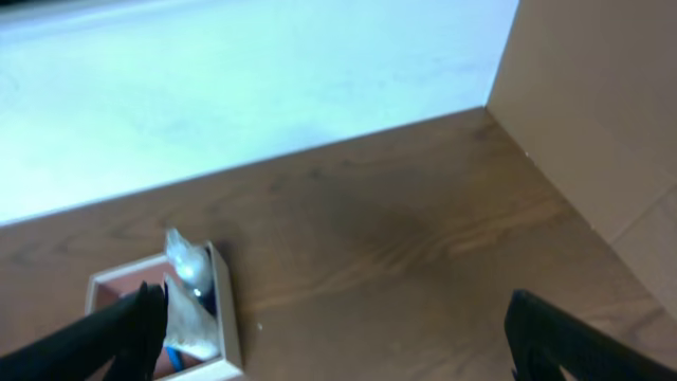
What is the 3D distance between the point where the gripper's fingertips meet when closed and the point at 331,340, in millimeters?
491

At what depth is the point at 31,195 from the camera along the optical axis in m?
0.70

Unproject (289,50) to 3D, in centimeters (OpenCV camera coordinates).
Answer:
(-8.3, -24.9, 61.8)

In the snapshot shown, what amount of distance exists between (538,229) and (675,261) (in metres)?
0.18

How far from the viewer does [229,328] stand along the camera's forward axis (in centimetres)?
51.2

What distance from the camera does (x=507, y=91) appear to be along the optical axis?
0.77 meters

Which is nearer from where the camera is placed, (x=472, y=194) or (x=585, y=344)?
(x=585, y=344)

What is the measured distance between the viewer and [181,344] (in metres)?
0.40

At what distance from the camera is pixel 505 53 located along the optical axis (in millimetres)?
740

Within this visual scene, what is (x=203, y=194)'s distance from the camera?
0.75 metres

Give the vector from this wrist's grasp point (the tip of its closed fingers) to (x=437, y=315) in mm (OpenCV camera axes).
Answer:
(165, 170, 457)

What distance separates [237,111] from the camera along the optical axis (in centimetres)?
68.5

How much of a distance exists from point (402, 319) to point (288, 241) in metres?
0.25

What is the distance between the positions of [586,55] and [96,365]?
2.351 ft

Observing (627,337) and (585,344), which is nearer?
(585,344)

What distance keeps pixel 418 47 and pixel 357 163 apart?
269mm

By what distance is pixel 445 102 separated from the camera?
2.672 ft

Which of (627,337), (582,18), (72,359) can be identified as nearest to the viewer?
(72,359)

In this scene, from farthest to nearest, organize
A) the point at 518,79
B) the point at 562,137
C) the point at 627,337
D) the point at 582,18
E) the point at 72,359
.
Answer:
the point at 518,79 > the point at 562,137 > the point at 582,18 > the point at 627,337 > the point at 72,359

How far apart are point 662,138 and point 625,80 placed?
0.322ft

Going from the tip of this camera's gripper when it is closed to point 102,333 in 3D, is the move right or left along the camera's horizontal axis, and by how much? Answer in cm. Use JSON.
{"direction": "left", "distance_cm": 4.8}

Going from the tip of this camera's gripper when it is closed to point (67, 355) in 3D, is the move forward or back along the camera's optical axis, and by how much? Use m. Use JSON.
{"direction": "back", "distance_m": 0.033}

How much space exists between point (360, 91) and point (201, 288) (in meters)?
0.48

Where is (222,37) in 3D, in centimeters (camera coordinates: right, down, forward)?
(-18.7, -25.2, 56.9)

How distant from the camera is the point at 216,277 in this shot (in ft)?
1.74

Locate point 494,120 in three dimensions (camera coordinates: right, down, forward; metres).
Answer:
(0.384, -0.165, 0.824)

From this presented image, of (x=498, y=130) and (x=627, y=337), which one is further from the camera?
(x=498, y=130)
